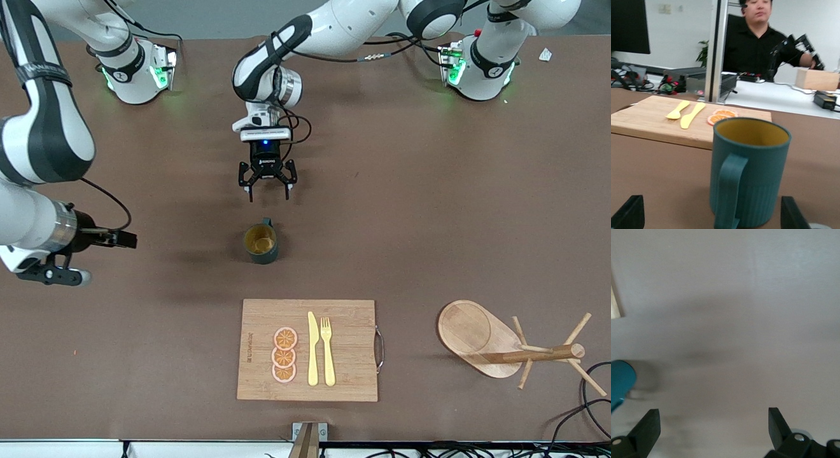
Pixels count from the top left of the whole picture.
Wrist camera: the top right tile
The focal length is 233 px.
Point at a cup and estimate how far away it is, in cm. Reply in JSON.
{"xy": [751, 173], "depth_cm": 21.2}
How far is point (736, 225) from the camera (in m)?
0.218
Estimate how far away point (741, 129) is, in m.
0.277
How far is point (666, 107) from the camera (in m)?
0.554
